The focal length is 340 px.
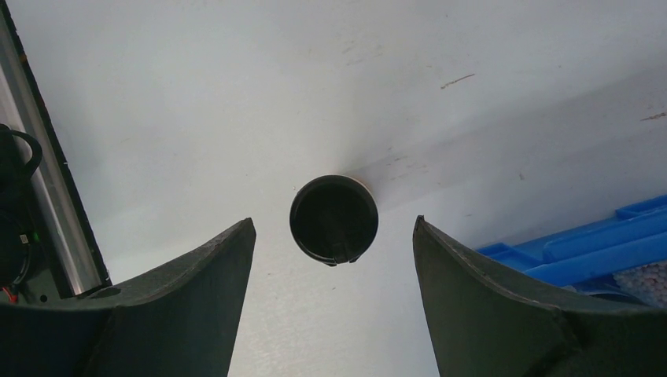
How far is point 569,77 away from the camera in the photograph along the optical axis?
239 millimetres

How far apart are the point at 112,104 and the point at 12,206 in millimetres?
116

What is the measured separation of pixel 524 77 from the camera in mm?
242

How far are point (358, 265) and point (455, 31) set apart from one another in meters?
0.187

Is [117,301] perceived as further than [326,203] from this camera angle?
No

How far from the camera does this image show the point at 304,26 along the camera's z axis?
0.837 ft

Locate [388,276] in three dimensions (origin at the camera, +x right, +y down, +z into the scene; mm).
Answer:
(39, 67, 258)

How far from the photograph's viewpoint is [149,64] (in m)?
0.268

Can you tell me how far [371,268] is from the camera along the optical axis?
0.848 feet

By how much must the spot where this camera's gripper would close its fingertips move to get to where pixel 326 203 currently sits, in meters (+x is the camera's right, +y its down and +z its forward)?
(-0.003, -0.010, 0.005)

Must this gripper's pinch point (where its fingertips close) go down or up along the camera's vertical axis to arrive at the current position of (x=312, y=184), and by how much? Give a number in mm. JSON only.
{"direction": "up", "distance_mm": 19}

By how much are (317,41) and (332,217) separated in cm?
16.0

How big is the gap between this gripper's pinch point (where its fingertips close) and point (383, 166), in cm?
11.6

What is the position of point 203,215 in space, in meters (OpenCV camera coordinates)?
(-0.106, 0.022, 0.270)

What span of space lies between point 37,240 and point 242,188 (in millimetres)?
176

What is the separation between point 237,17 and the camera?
0.852 feet

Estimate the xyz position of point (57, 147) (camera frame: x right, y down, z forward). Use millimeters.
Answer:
(-232, -34, 279)

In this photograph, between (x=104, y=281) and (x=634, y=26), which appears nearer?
(x=634, y=26)

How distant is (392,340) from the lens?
0.259 metres

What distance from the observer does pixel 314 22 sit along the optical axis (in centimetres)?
25.4

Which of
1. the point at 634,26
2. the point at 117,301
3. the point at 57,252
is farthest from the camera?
the point at 57,252

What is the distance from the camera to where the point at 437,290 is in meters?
0.113

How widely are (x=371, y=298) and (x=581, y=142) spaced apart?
0.624ft

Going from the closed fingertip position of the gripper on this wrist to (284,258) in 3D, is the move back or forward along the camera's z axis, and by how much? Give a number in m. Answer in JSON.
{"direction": "forward", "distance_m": 0.115}

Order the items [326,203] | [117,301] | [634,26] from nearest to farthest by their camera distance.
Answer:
[117,301] → [326,203] → [634,26]

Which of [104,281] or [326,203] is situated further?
[104,281]

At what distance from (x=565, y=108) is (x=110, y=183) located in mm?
355
